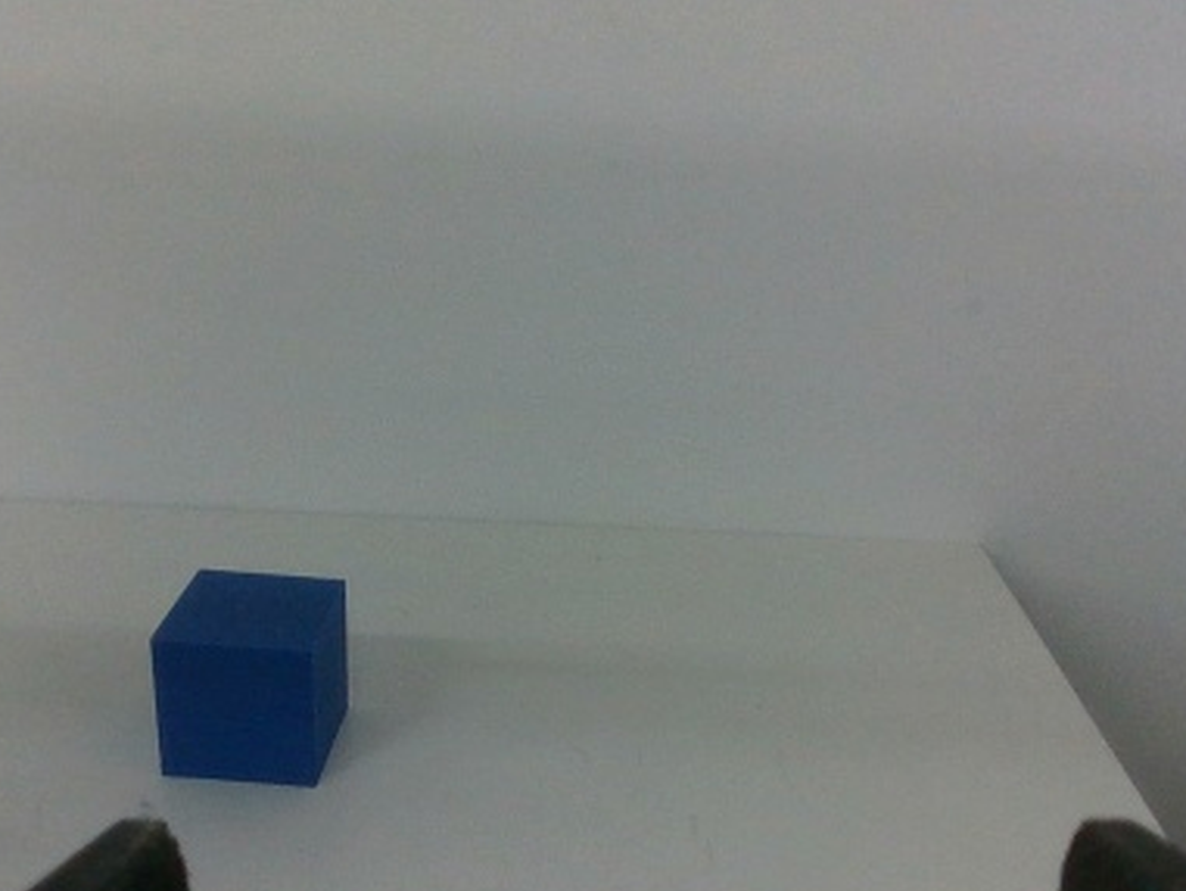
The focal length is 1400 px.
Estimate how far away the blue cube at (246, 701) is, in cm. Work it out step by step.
Physical span ≈ 6.9 cm
Edges: (242, 780), (255, 575)
Span in the image = sqrt((255 - 242)^2 + (780 - 575)^2) = 205 px
Depth = focal length * physical span / span in the image = 1400 * 6.9 / 205 = 47.1 cm
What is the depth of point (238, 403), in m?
0.630
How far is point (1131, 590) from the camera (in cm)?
66.5
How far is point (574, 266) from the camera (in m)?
0.601
